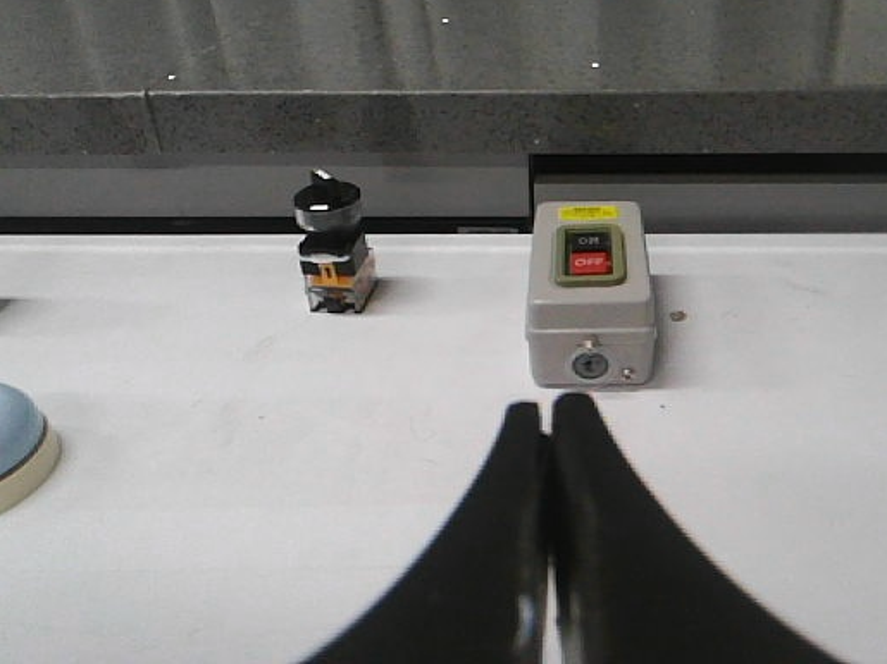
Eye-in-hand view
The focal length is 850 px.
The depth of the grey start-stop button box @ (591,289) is 38.1 cm.
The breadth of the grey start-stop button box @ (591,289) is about 5.7 cm.
